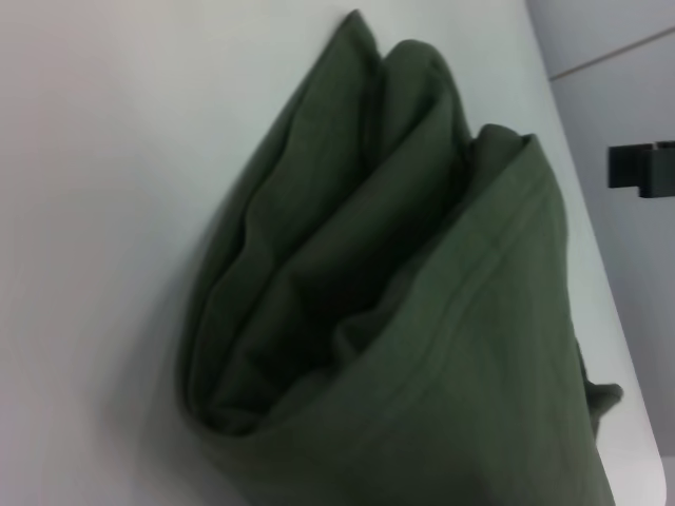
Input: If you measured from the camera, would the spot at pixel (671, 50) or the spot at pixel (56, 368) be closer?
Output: The spot at pixel (56, 368)
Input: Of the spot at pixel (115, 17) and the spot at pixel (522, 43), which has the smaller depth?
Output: The spot at pixel (115, 17)
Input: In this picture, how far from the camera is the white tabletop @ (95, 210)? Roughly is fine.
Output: About 7 inches
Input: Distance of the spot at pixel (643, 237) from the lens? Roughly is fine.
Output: About 23 inches
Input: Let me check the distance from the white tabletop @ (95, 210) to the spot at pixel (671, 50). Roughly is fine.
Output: About 20 inches
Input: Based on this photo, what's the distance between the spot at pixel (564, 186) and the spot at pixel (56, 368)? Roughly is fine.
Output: About 19 inches
